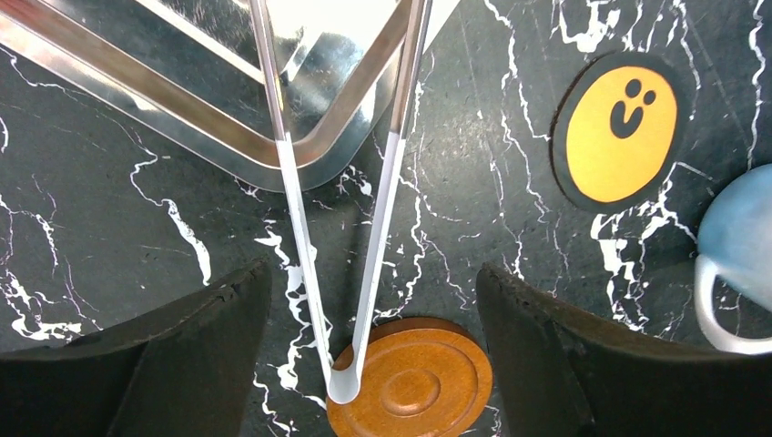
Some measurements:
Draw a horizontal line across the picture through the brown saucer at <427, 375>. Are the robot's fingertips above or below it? Above
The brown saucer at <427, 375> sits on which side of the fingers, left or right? Right
